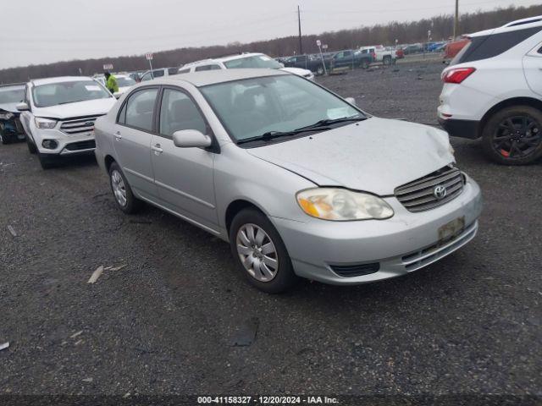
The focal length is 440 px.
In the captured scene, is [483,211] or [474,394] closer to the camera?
[474,394]

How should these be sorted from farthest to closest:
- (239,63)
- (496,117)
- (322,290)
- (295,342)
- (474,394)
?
(239,63) > (496,117) > (322,290) > (295,342) > (474,394)

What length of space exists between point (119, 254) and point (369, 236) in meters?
2.85

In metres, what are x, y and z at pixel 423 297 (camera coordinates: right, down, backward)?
(1.12, 0.69, -3.20)

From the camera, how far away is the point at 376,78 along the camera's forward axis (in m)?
23.1

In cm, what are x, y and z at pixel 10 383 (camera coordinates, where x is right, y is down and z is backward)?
(-166, 115, -279)

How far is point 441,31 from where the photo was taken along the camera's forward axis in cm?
7175

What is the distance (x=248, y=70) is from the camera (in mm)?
4688

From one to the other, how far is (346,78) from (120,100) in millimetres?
22370

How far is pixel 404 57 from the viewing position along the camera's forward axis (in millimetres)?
43906

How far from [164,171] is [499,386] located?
326 cm

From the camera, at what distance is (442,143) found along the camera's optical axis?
3693 millimetres

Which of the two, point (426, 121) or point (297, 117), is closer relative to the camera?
point (297, 117)

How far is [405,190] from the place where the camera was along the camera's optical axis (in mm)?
2986

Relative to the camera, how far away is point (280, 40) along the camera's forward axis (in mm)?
78938

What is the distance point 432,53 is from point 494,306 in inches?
1857

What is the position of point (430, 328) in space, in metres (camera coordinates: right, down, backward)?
(1.04, 0.82, -2.85)

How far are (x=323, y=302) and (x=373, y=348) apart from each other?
2.02 ft

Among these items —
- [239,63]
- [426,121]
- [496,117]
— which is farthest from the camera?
[239,63]

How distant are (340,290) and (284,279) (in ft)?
1.60

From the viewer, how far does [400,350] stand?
2.69 m

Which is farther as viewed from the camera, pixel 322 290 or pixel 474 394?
pixel 322 290

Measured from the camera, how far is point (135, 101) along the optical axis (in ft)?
16.5
